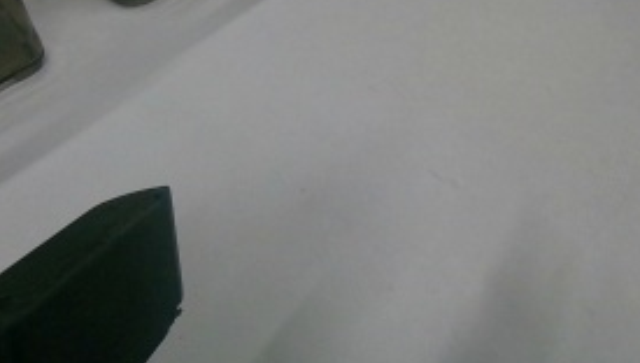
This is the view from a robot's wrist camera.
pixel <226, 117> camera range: 0.171 meters.
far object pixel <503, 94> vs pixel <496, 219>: Pixel <503, 94>.
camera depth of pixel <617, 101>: 0.184 meters.
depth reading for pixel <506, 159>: 0.164 meters.
